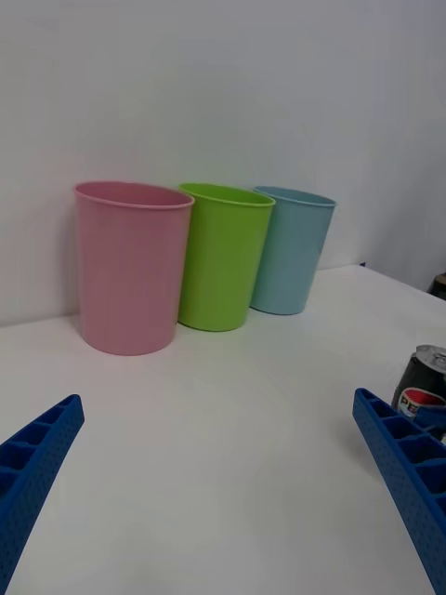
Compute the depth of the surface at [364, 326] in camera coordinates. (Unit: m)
0.690
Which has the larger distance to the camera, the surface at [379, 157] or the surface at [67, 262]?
surface at [379, 157]
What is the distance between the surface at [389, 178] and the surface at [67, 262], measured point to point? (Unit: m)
0.845
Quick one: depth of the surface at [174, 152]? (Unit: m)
0.577
